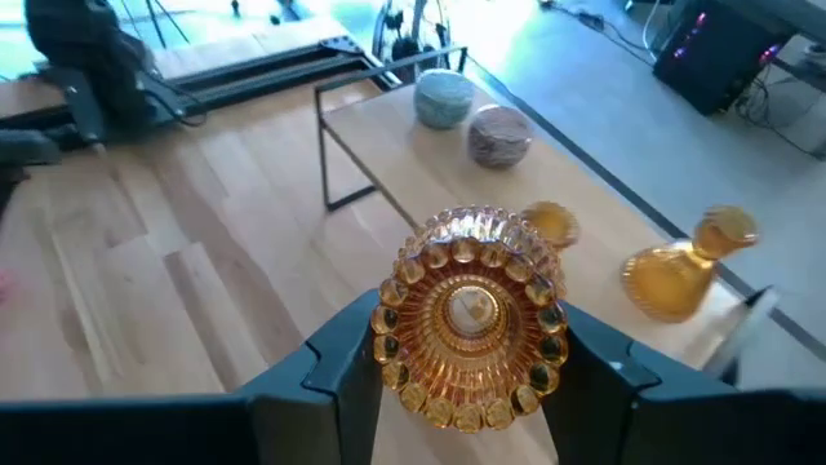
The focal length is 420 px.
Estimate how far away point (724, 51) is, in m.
2.235
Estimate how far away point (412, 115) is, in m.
0.463
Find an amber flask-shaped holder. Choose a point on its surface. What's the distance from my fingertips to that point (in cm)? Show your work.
Where the fingertips would meet: at (461, 303), depth ≈ 10.9 cm
Amber flask-shaped holder: at (669, 273), depth ≈ 34.0 cm
Forward = object depth − fingertip depth = 34.0 − 10.9 = 23.1 cm
Right of the fingertips ≈ 19.2 cm
Down from the fingertips ≈ 1.5 cm
Straight-line distance = √(forward² + right² + down²) = √(23.1² + 19.2² + 1.5²) = 30.1 cm
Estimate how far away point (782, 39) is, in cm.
208.4
